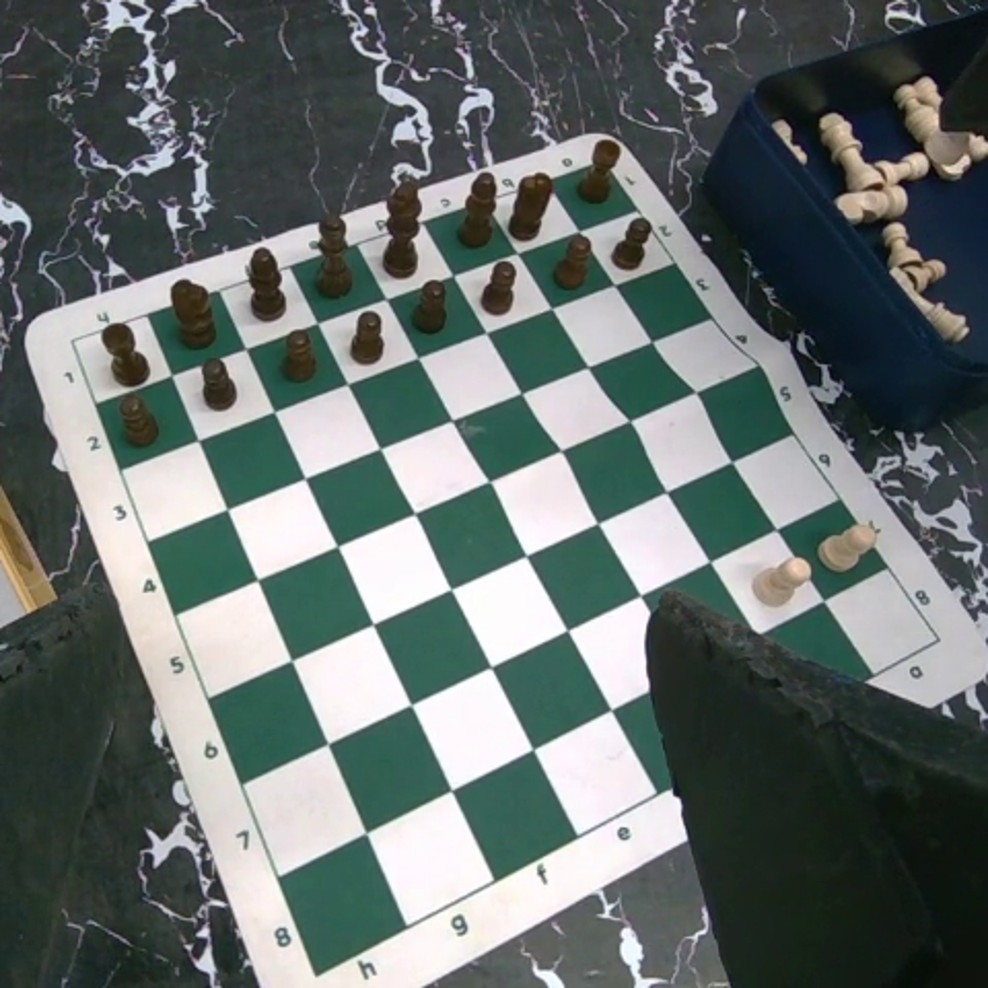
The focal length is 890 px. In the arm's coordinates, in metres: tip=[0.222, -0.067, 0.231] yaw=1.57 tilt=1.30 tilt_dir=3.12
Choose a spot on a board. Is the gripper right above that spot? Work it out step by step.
Board: pixel (402, 536)
Spot straight below the gripper: (352, 775)
Error right in the picture ≈ 0.020 m
Error up in the picture ≈ 0.101 m
Picture right, in the arm's axes = (cos(yaw), sin(yaw)) = (cos(1.57), sin(1.57)) = (0.001, 1.000)
Picture up, in the arm's axes = (-sin(yaw), cos(yaw)) = (-1.000, 0.001)
Move = error right × picture right + error up × picture up = 0.020 × (0.001, 1.000) + 0.101 × (-1.000, 0.001) = (-0.101, 0.020) m
Target = tip + move = (0.222, -0.067) + (-0.101, 0.020) = (0.121, -0.047) m
Distance to move = √((-0.101)² + 0.020²) = 0.103 m
Lined up (within 0.02 m)? 0.103 ≥ 0.02, so no
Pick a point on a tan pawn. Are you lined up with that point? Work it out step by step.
Tan pawn: pixel (785, 577)
Spot straight below the gripper: (352, 775)
Error right in the picture ≈ 0.179 m
Error up in the picture ≈ 0.078 m
Picture right, in the arm's axes = (cos(yaw), sin(yaw)) = (cos(1.57), sin(1.57)) = (0.001, 1.000)
Picture up, in the arm's axes = (-sin(yaw), cos(yaw)) = (-1.000, 0.001)
Move = error right × picture right + error up × picture up = 0.179 × (0.001, 1.000) + 0.078 × (-1.000, 0.001) = (-0.078, 0.179) m
Target = tip + move = (0.222, -0.067) + (-0.078, 0.179) = (0.144, 0.112) m
Distance to move = √((-0.078)² + 0.179²) = 0.195 m
Lined up (within 0.02 m)? 0.195 ≥ 0.02, so no
